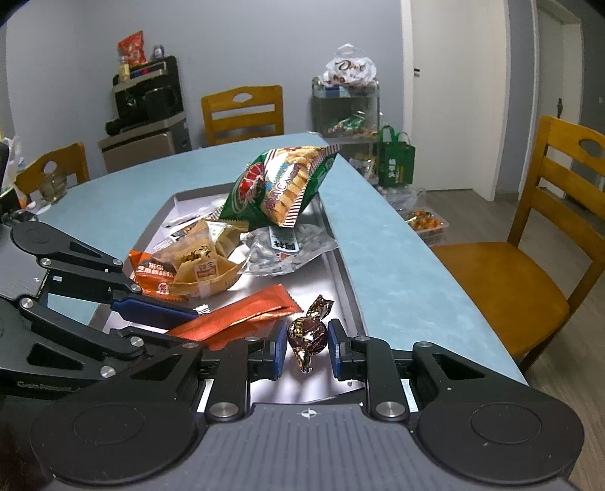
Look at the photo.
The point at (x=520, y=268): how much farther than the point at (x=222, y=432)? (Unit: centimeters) 65.3
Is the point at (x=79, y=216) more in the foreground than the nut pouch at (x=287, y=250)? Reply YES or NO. NO
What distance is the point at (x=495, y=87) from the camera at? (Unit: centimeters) 148.6
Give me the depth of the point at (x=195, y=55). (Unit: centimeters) 116.2
